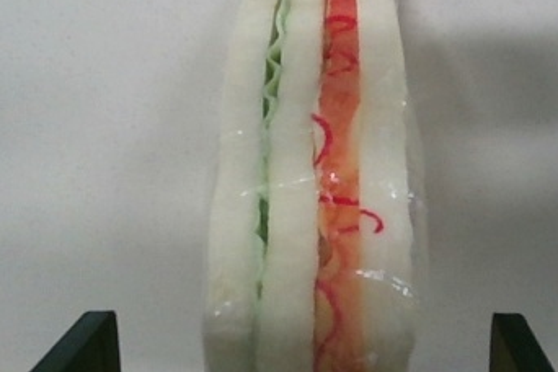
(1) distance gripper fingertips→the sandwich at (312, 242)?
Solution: roughly 4.2 cm
